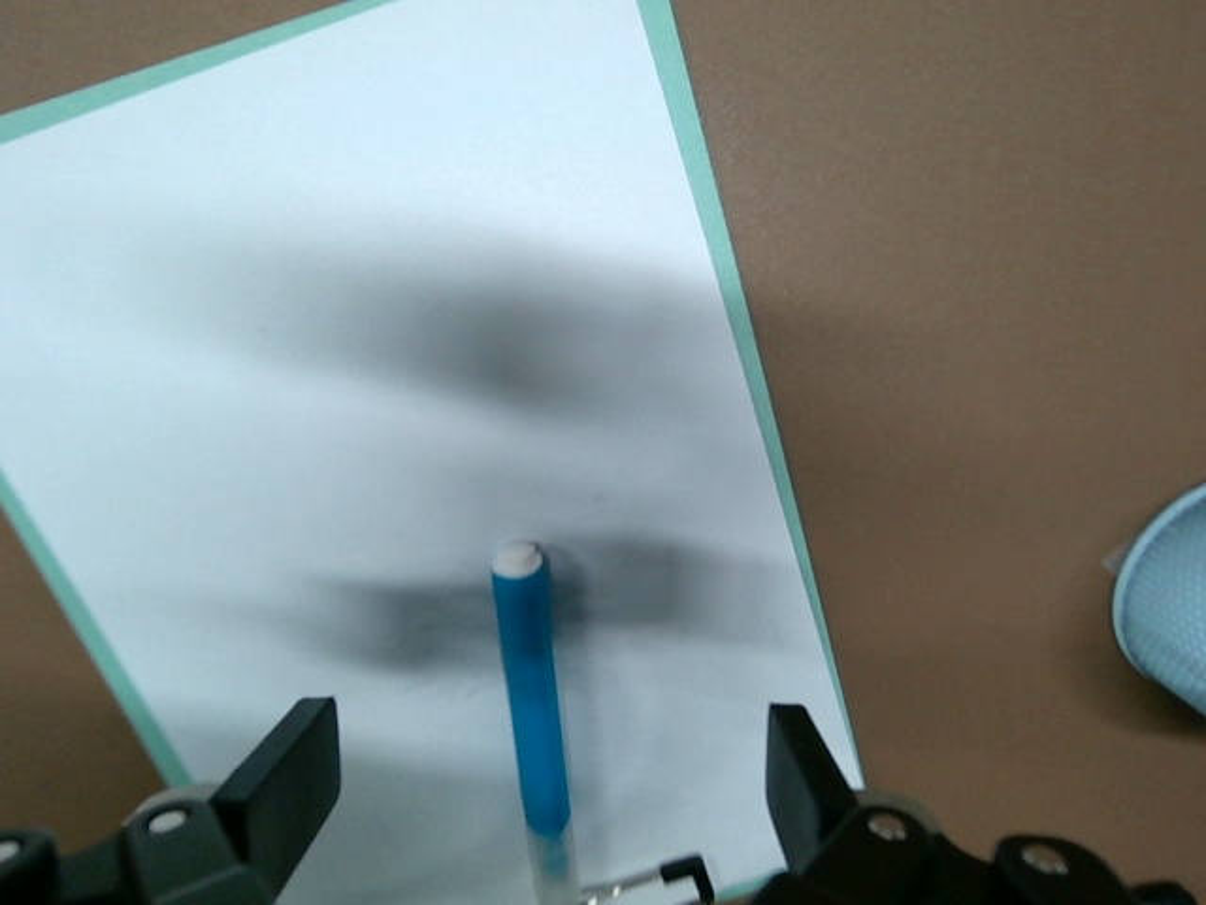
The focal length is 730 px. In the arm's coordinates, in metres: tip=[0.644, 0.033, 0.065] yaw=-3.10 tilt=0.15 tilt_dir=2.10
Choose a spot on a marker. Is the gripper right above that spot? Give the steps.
Marker: at (521, 566)
Spot straight below the gripper: (556, 605)
Offset right in the picture ~ -0.009 m
Offset up in the picture ~ 0.013 m
Picture right, in the arm's axes = (cos(yaw), sin(yaw)) = (cos(-3.10), sin(-3.10)) = (-0.999, -0.042)
Picture up, in the arm's axes = (-sin(yaw), cos(yaw)) = (0.042, -0.999)
Move = offset right * picture right + offset up * picture up = -0.009 * (-0.999, -0.042) + 0.013 * (0.042, -0.999) = (0.010, -0.013) m
New position = tip + move = (0.644, 0.033) + (0.010, -0.013) = (0.654, 0.020) m
Distance to move = sqrt(0.010**2 + (-0.013)**2) = 0.016 m
Lined up (within 0.02 m)? 0.016 < 0.02, so yes
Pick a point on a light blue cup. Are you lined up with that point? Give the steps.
Light blue cup: at (1161, 579)
Spot straight below the gripper: (556, 605)
Offset right in the picture ~ 0.189 m
Offset up in the picture ~ 0.003 m
Picture right, in the arm's axes = (cos(yaw), sin(yaw)) = (cos(-3.10), sin(-3.10)) = (-0.999, -0.042)
Picture up, in the arm's axes = (-sin(yaw), cos(yaw)) = (0.042, -0.999)
Move = offset right * picture right + offset up * picture up = 0.189 * (-0.999, -0.042) + 0.003 * (0.042, -0.999) = (-0.189, -0.011) m
New position = tip + move = (0.644, 0.033) + (-0.189, -0.011) = (0.455, 0.022) m
Distance to move = sqrt((-0.189)**2 + (-0.011)**2) = 0.189 m
Lined up (within 0.02 m)? 0.189 >= 0.02, so no
